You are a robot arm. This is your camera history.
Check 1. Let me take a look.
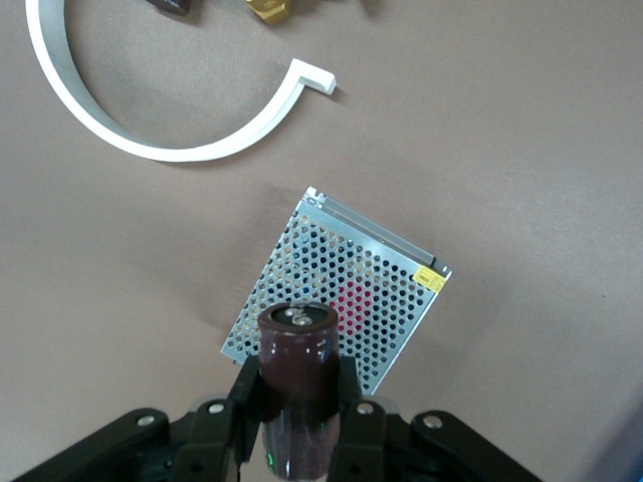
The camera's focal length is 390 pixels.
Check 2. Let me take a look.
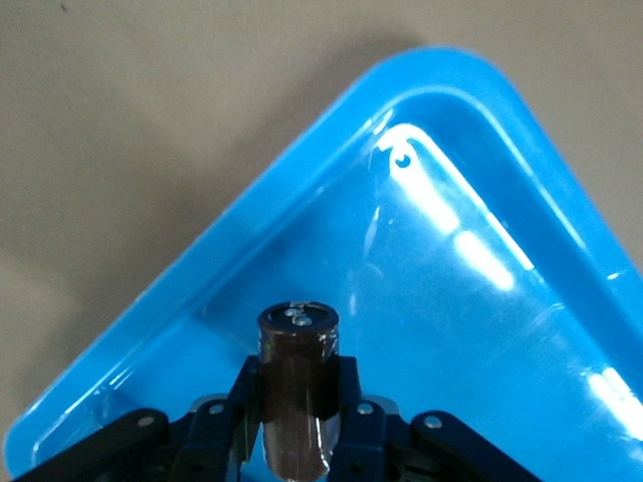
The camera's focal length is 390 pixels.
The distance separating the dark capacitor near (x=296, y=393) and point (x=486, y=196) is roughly 0.110 metres.
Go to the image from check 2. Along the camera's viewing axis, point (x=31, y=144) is 0.151 metres out.
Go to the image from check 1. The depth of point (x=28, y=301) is 0.279 metres.
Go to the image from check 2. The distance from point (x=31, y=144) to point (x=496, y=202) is 0.189 metres.
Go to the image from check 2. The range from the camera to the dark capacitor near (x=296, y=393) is 0.134 metres.
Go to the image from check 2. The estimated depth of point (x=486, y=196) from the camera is 0.163 metres.
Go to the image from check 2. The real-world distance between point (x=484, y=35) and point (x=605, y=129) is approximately 0.066 metres.
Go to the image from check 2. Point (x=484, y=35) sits 0.147 metres from the camera.
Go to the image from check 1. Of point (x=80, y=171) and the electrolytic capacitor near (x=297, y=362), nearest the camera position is the electrolytic capacitor near (x=297, y=362).
